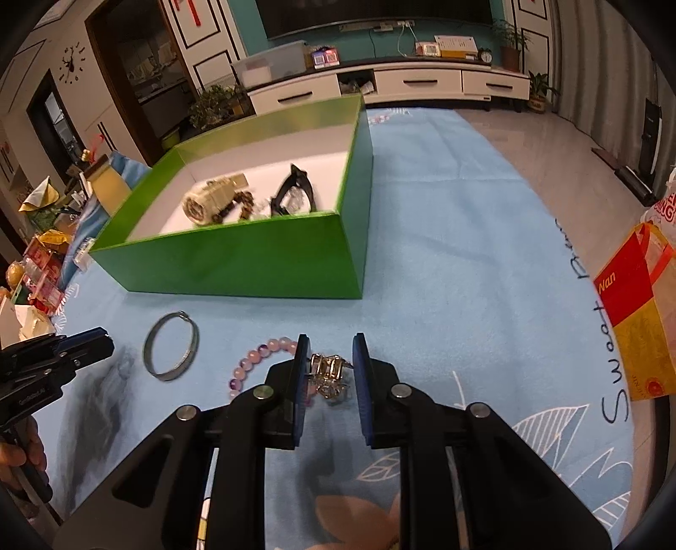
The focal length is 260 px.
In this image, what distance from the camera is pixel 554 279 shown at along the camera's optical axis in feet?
0.457

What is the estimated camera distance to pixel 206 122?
61.36 inches

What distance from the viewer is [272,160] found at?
0.308 metres

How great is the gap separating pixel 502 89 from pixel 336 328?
207.9 centimetres

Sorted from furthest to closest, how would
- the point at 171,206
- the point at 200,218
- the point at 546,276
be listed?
1. the point at 171,206
2. the point at 200,218
3. the point at 546,276

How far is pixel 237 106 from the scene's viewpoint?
1.530m

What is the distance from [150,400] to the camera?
0.488ft

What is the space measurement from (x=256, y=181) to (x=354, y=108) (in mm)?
146

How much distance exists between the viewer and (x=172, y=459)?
43 mm

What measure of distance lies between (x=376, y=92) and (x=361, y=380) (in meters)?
1.842

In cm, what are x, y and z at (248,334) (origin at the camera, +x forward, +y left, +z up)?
(17.0, 5.8, -4.1)

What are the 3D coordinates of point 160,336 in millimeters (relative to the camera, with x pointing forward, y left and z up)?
(185, 150, -53)

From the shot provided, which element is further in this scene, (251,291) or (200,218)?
(200,218)

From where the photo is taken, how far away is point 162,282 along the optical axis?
0.196 meters

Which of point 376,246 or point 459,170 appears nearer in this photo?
point 376,246

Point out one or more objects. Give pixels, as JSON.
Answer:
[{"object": "pink bracelet", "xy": [270, 345]}]

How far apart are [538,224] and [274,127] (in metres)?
0.299

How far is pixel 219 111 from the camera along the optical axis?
5.011 feet
